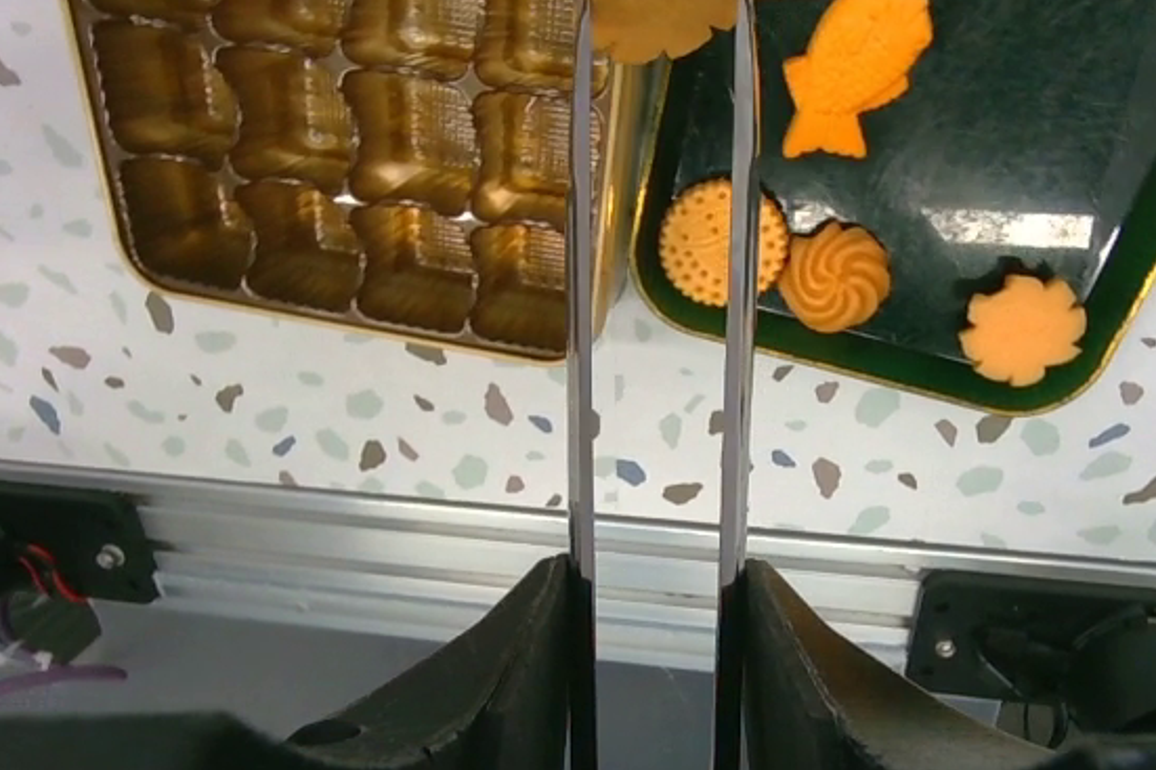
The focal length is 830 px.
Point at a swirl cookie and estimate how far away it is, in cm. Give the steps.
Position in the image: (838, 277)
Edge pixels: (785, 300), (885, 253)
Size in pixels = √((885 − 785)² + (300 − 253)²) = 110 px
Actual size ≈ 4.1 cm
Depth = focal length × actual size / size in pixels = 830 × 4.1 / 110 = 30.9 cm
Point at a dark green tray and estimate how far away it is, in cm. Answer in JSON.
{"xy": [1060, 101], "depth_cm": 28.0}
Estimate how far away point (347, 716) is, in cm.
8.0
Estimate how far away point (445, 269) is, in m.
0.335
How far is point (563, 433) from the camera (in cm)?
37.8
